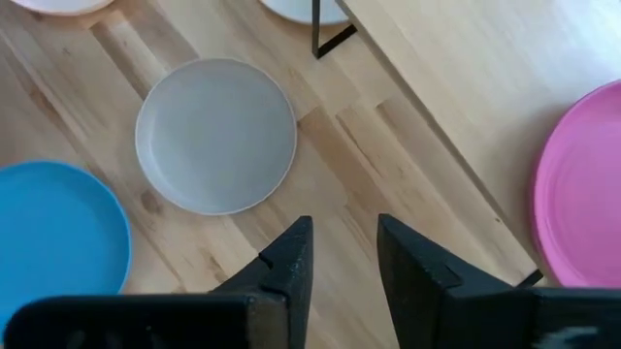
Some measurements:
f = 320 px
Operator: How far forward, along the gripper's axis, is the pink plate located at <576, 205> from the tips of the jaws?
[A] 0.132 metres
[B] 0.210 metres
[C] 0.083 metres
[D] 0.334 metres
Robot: A
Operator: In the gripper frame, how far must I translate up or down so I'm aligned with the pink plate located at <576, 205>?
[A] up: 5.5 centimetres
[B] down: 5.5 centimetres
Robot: B
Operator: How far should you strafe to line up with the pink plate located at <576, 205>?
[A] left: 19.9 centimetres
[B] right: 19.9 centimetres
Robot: B
